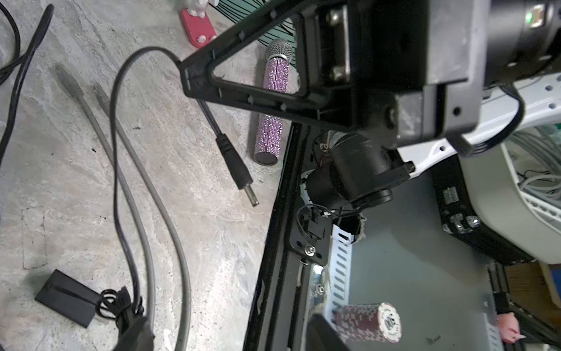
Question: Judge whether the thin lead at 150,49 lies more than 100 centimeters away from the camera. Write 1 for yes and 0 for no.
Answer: 0

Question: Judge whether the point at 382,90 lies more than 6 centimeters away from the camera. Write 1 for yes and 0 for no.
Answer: 1

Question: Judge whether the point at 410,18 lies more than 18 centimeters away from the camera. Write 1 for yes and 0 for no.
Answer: 0

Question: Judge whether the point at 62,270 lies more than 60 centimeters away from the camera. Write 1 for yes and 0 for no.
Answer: 0

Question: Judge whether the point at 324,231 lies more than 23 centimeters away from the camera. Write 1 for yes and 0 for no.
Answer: 1

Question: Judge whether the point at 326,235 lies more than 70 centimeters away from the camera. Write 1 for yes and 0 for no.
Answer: 0

